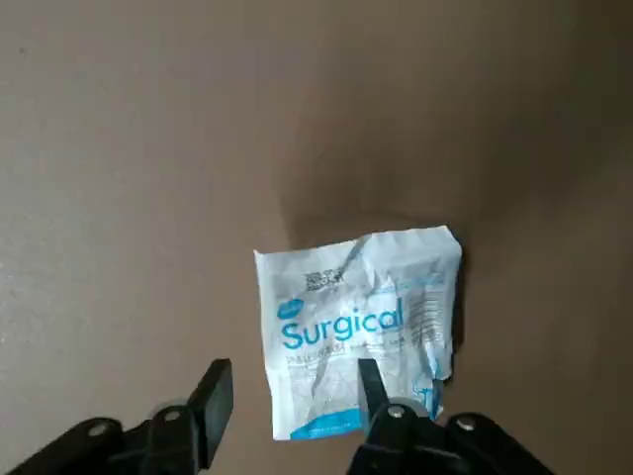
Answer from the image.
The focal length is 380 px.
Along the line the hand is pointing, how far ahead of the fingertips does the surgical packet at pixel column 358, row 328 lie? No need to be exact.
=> Roughly 0.01 m
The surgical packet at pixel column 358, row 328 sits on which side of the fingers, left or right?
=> Right
